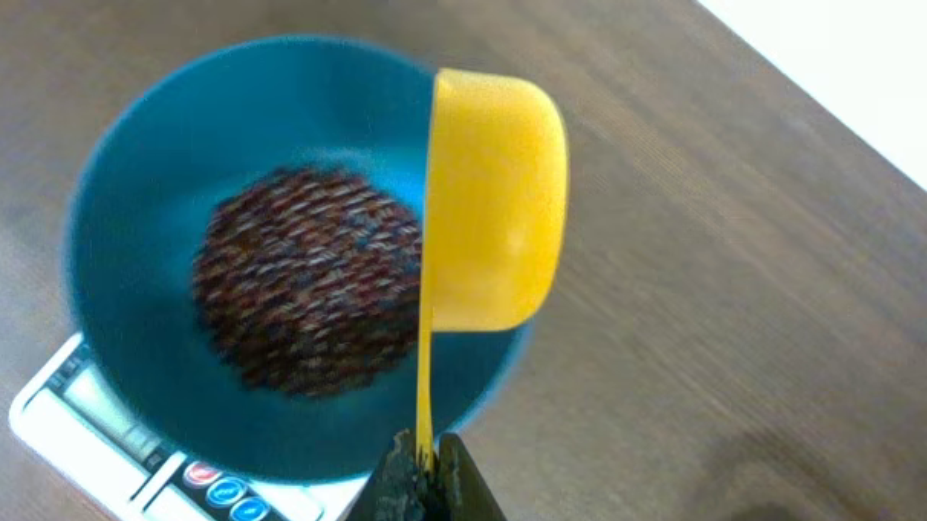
Prompt: Is the scale at (190, 506) less than 10 cm from where the fingers end? Yes or no?
Response: No.

Prompt: remaining end effector advance to the bowl at (289, 100)? Round it. Answer in a sentence.
Response: The bowl at (289, 100) lies ahead of the gripper tips, along the gripper axis, by 16 cm.

Prompt: Which side of the fingers is the bowl at (289, 100) on, and how far over? Round it. Answer in a sentence.
Response: The lateral shift required before the jaws line up with the bowl at (289, 100) is 6 cm to the left.

Prompt: wrist view, how much up or down to line the jaws with the bowl at (289, 100)? Round it. Answer in a sentence.
Response: In the end effector's frame, the bowl at (289, 100)'s up/down displacement from the approach line is 5 cm up.

